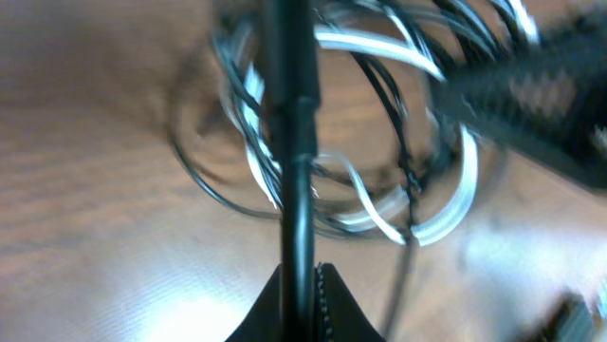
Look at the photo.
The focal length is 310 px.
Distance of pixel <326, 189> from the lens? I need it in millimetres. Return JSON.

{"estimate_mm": 312}

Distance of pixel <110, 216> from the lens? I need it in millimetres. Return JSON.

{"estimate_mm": 222}

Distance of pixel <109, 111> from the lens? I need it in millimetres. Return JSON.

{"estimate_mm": 230}

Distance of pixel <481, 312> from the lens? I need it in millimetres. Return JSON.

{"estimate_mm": 406}

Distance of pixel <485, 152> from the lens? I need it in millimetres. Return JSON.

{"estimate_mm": 448}

